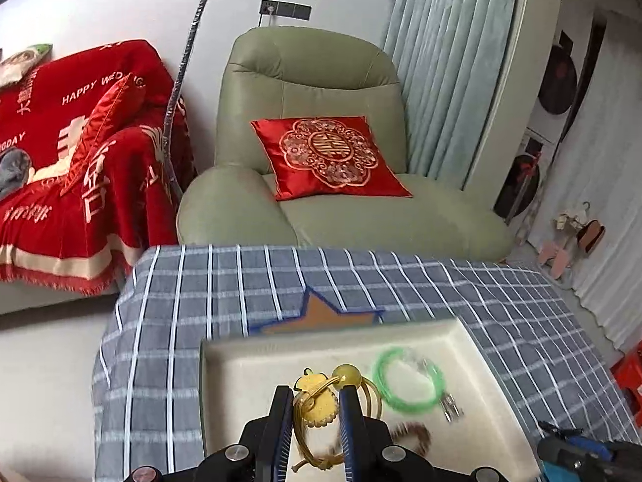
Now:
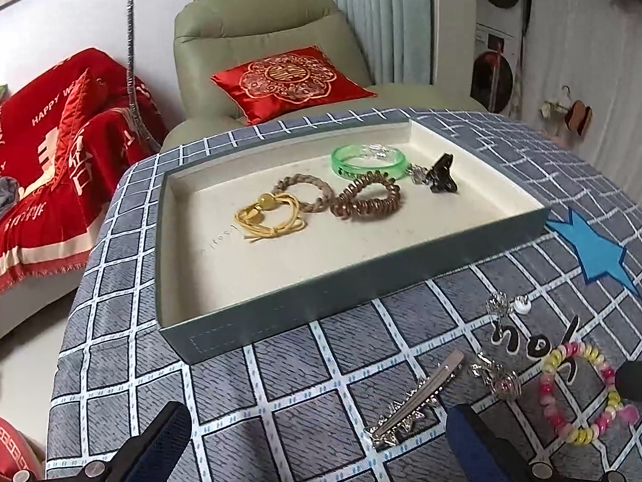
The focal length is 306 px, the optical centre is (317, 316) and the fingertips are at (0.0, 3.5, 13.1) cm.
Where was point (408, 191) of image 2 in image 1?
[436, 428]
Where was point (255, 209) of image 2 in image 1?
[301, 421]
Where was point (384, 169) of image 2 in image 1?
[420, 393]
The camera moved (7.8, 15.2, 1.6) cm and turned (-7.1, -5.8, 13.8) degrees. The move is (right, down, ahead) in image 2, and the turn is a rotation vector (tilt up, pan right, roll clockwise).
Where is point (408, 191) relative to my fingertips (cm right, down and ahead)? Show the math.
Match in image 1: (436, 428)
Lens distortion: too large to triangulate
Estimated depth ~ 24.4 cm
Right of the camera ~ 8.0 cm
Down from the camera ~ -11.0 cm
Offset = (right, down, depth) - fingertips = (8.0, -11.0, 24.4) - (0.0, 3.5, 13.1) = (8.0, -14.5, 11.3) cm
Would the fingertips close on that exact spot? no
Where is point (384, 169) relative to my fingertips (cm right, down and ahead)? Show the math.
Match in image 1: (420, 393)
Lens distortion: too large to triangulate
Estimated depth ~ 24.1 cm
Right of the camera ~ 5.8 cm
Down from the camera ~ -12.8 cm
Offset = (right, down, depth) - fingertips = (5.8, -12.8, 24.1) - (0.0, 3.5, 13.1) = (5.8, -16.3, 11.0) cm
Would the fingertips close on that exact spot? no
